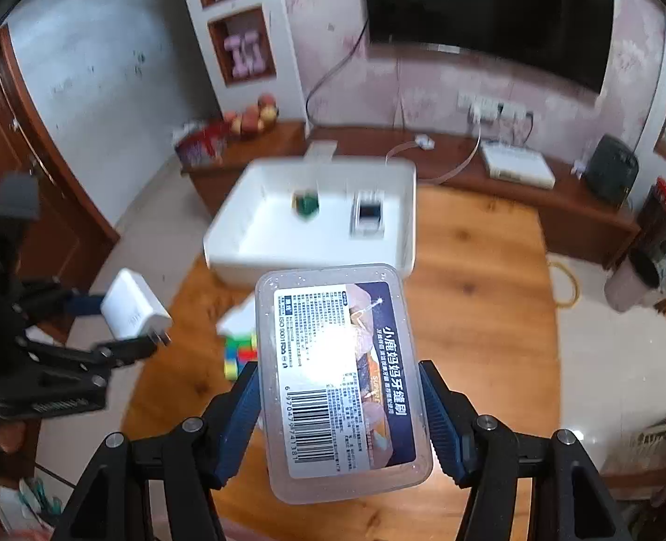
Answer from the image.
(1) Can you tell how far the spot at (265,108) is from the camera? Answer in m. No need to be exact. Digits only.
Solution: 1.12
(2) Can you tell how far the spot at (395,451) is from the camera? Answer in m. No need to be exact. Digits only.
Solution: 0.09
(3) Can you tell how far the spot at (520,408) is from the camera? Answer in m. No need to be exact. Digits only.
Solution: 0.29
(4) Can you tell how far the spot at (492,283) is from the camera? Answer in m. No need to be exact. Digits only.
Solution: 0.41
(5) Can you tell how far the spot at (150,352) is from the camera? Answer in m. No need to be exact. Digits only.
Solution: 0.17
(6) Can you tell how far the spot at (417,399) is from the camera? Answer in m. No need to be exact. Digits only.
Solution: 0.10
